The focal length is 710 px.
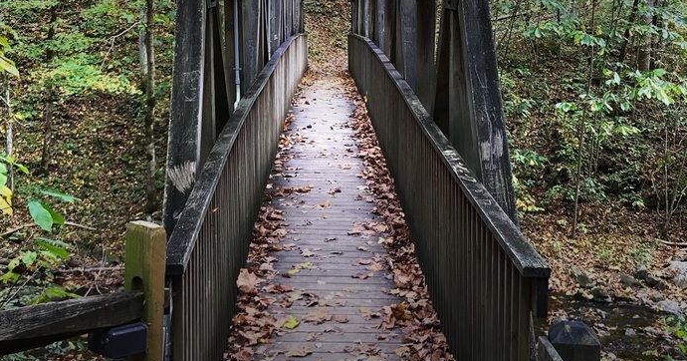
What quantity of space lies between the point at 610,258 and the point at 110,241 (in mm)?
9533

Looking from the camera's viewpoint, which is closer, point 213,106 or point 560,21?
point 213,106

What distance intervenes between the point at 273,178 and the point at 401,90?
7.75 feet

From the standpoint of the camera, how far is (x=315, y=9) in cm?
3455

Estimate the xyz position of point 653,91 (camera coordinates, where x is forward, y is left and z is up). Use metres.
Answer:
(11.51, -4.92, 1.43)

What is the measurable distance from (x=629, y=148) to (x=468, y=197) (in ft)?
44.2

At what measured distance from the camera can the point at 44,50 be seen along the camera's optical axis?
13.6 metres

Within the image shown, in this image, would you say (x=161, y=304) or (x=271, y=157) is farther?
(x=271, y=157)

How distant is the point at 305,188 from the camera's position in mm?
9503

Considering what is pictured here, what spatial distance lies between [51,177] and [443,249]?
12701 mm

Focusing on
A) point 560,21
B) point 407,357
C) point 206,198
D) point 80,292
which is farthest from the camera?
point 560,21

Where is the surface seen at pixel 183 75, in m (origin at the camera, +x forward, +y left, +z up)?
(5.94, 1.36, 0.89)

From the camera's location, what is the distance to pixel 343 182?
390 inches

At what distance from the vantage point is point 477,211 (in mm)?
4430

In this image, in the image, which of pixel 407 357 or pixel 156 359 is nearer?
pixel 156 359

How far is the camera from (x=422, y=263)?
22.1 ft

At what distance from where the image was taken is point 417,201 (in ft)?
23.5

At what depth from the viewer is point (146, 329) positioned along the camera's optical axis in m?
2.57

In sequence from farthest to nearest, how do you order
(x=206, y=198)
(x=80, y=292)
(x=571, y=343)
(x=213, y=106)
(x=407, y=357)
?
(x=80, y=292), (x=213, y=106), (x=407, y=357), (x=206, y=198), (x=571, y=343)

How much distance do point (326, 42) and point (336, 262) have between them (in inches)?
993

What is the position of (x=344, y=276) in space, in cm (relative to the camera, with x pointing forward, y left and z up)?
(675, -1, -89)

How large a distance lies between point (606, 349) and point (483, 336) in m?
6.27

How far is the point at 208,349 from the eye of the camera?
14.3ft
